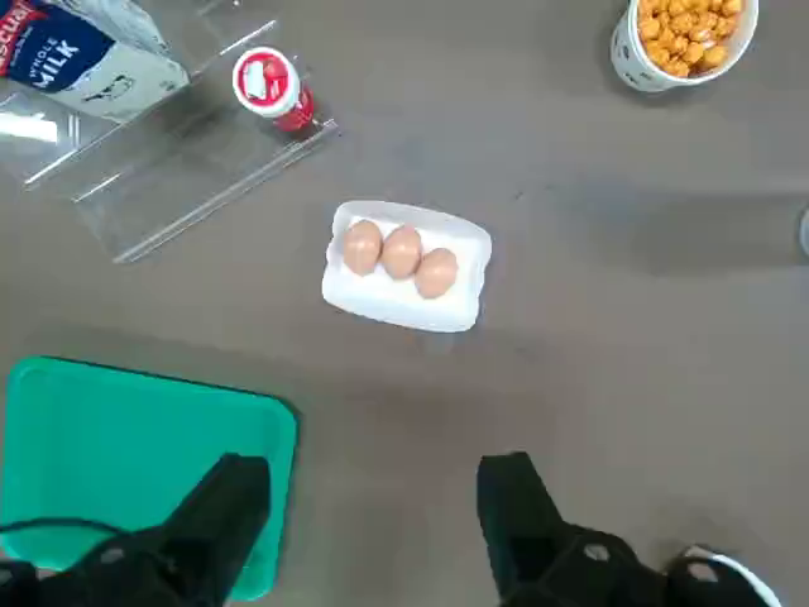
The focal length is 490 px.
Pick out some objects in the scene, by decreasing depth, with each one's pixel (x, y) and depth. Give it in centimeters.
green plastic tray: [90, 441], 58.7 cm
white tray: [377, 297], 54.1 cm
clear plastic container: [138, 183], 53.8 cm
brown egg: [437, 271], 51.8 cm
brown egg: [362, 252], 51.5 cm
brown egg: [402, 249], 51.4 cm
white popcorn cup: [630, 61], 47.6 cm
red and white bottle: [266, 82], 41.4 cm

